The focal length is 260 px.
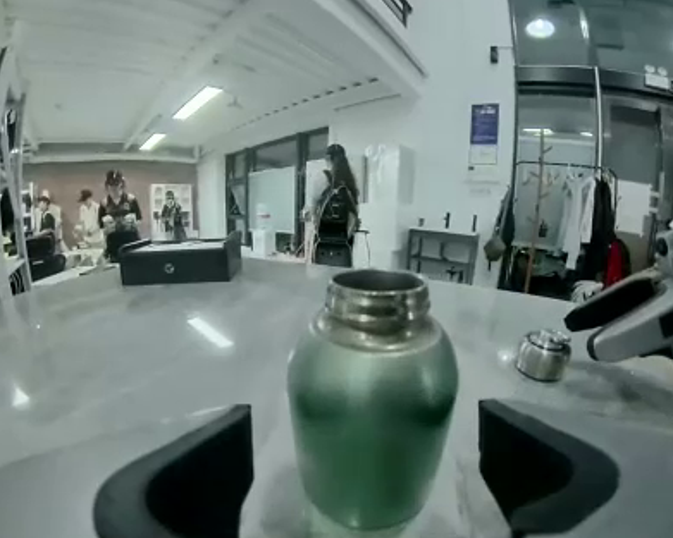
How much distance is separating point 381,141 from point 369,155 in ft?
1.54

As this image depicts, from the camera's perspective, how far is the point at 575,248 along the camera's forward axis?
1836 mm

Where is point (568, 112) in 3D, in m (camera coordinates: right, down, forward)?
(2.614, -1.907, 2.076)

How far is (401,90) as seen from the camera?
2801mm

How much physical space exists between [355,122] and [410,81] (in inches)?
44.09

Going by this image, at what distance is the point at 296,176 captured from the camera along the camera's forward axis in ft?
16.19

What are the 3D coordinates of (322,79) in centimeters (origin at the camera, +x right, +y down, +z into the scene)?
(-25.4, -263.2, 322.9)

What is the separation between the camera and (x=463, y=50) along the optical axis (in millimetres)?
2439

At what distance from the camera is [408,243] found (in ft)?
10.15

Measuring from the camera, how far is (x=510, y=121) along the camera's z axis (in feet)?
7.56

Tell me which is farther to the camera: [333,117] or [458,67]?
[333,117]

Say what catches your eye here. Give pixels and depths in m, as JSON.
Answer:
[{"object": "lid", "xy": [543, 356], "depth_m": 0.185}]

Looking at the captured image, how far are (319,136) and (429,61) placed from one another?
92.07 inches

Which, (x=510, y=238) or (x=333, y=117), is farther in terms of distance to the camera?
(x=333, y=117)

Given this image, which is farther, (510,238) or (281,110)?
(281,110)

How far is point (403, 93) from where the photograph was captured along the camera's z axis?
2.90m

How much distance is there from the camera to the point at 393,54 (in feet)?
7.35

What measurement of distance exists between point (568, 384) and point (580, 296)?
269.1 cm
